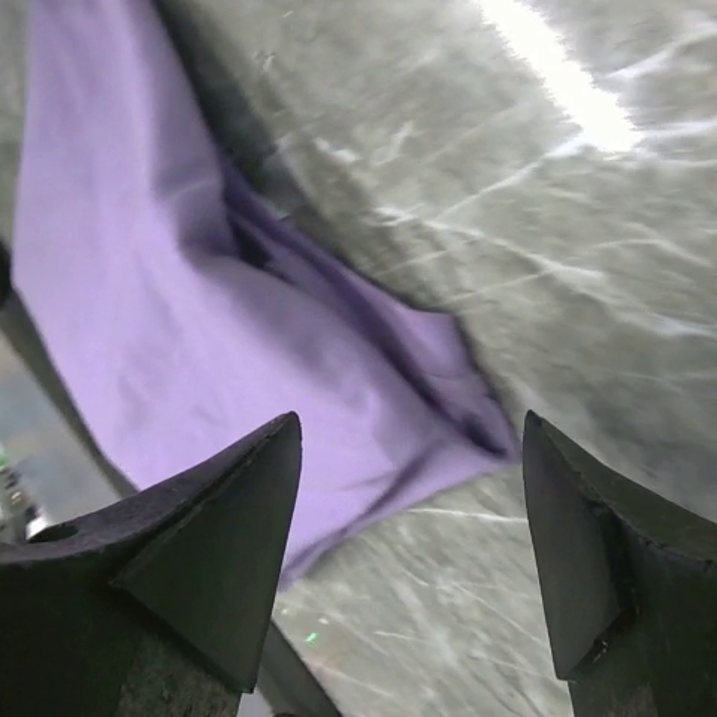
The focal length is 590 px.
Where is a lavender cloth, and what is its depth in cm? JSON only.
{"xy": [404, 399], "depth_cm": 17.7}
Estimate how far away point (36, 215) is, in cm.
27.0
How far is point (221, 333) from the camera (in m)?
0.182
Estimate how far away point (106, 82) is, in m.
0.200
